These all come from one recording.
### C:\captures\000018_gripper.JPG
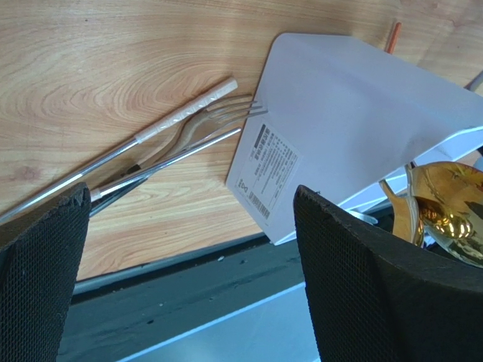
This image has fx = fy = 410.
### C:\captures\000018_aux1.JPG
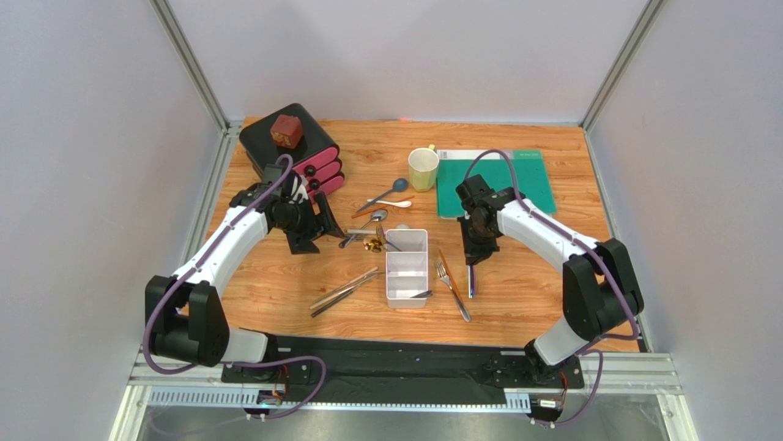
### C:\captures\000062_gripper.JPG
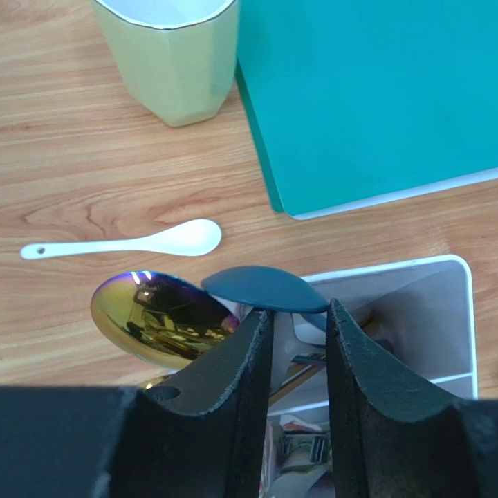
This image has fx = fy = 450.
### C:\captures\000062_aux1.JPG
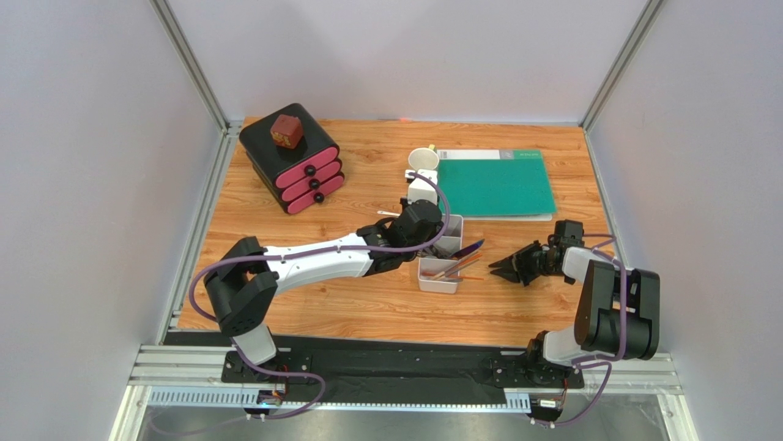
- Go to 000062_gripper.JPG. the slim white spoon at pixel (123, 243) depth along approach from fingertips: 0.113 metres.
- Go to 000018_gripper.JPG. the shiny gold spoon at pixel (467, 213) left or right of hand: Right.
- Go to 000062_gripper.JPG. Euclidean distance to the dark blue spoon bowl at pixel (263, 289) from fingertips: 0.017 metres.
